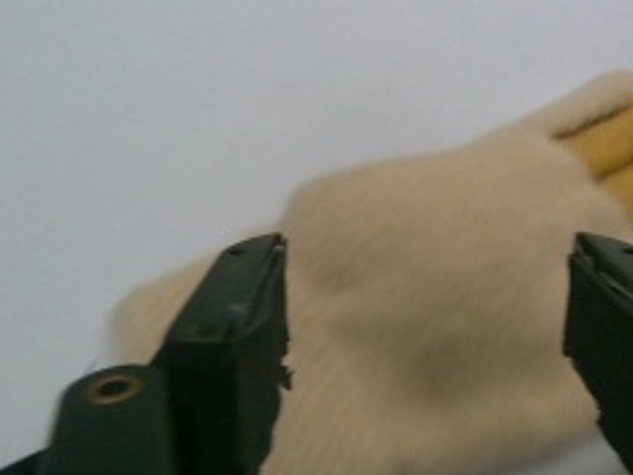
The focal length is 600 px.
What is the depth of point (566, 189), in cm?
15.9
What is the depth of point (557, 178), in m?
0.161
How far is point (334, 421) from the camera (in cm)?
13.1
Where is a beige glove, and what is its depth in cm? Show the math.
Location: (437, 394)
Endpoints: (410, 160), (531, 458)
Apparent size = sqrt((531 - 410)**2 + (458 - 160)**2) = 322 px
Physical size ~ 7.8 cm
Distance = focal length * physical size / apparent size = 600 * 7.8 / 322 = 14.5 cm
